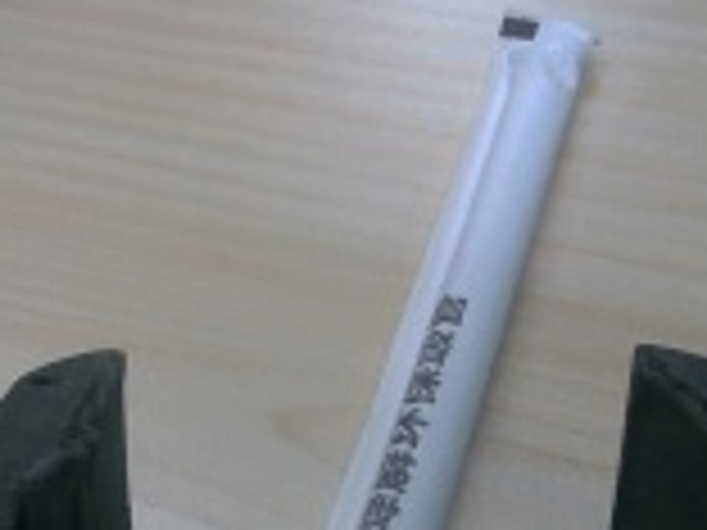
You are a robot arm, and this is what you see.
The camera is separated from the straw @ 410,509 by 151 mm.
Relative to the camera, point 514,283 sits at a depth of 185 mm.
The distance of point 478,83 from the straw @ 410,509 is about 111 mm.
With point 201,319 set to zero depth, point 478,83 sits at 40 mm.
Of point 115,332 and point 56,115, the more distant from the viewpoint is point 56,115.
The depth of point 509,328 is 187 mm.
Straight-line distance, point 201,319 to point 115,332: 17 mm.
